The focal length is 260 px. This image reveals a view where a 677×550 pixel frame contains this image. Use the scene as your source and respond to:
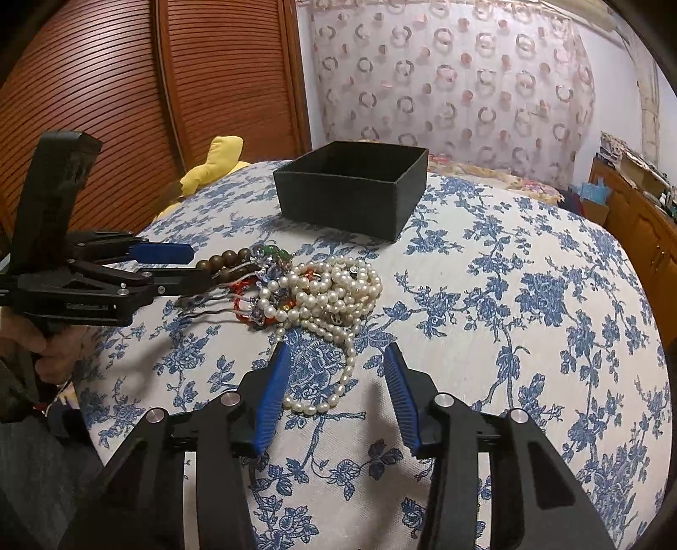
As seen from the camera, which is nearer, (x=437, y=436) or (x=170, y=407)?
(x=437, y=436)

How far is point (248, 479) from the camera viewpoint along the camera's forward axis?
0.099 metres

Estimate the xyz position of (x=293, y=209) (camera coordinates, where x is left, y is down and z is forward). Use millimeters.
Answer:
(44, -79, 261)

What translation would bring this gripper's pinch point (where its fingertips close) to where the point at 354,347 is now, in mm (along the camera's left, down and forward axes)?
(-10, 1, 25)

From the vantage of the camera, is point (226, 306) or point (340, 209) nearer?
point (226, 306)

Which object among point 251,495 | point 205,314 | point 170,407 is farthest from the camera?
point 205,314

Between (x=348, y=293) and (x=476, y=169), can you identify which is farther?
(x=476, y=169)

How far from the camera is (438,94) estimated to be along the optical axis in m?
1.488

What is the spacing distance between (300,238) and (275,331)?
10.9cm

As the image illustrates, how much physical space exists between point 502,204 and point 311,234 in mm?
241

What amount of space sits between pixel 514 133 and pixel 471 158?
0.449m

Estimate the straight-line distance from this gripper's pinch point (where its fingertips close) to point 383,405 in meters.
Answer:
0.036

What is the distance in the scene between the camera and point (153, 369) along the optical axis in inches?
5.88

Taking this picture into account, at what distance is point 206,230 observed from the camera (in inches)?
11.36

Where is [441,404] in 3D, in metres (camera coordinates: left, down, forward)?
(-0.033, 0.038, 0.072)

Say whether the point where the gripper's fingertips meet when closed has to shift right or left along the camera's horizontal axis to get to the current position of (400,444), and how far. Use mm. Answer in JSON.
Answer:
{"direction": "right", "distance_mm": 30}

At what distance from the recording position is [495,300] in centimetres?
16.7

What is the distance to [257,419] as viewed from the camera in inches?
3.00

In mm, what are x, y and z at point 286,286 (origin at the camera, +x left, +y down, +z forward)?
(34, 1, 175)

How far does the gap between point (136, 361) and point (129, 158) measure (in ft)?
2.758

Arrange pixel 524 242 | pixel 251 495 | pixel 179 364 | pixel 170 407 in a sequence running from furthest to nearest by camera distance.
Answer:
pixel 524 242 > pixel 179 364 > pixel 170 407 > pixel 251 495

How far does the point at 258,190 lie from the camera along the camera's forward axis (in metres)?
0.361

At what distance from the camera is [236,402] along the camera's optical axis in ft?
0.257

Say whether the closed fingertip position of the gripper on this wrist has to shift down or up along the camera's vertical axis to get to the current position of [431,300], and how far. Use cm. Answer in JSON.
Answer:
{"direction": "up", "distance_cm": 2.6}

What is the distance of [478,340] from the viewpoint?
146 millimetres

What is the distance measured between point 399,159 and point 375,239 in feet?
0.429

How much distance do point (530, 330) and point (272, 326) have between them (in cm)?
18.1
